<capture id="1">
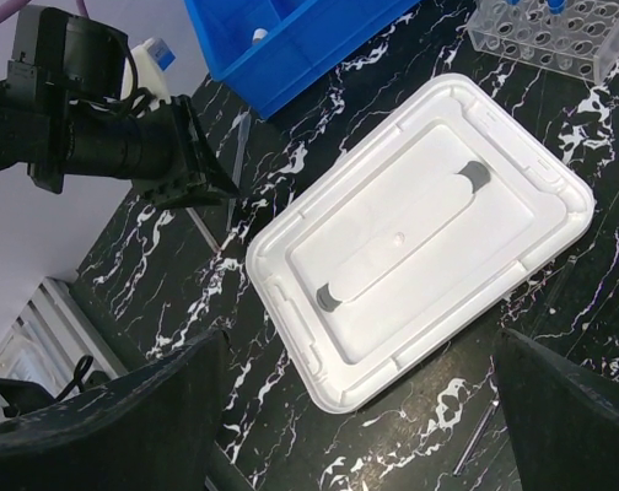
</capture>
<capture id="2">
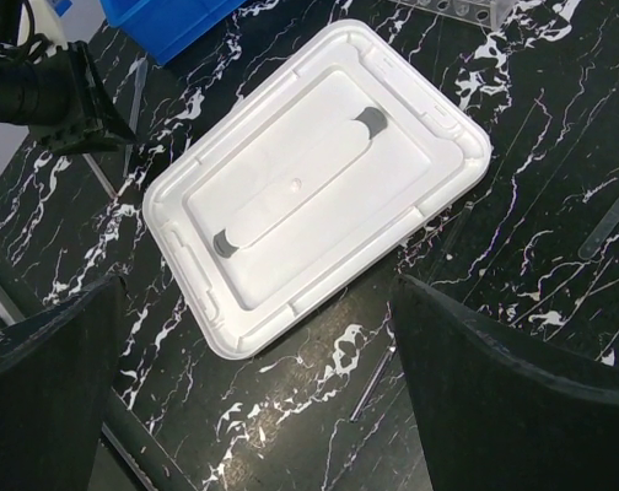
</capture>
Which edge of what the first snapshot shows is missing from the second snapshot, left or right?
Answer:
Left.
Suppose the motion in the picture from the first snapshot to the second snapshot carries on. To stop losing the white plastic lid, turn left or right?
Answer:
Left.
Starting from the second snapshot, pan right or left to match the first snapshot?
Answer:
Left.
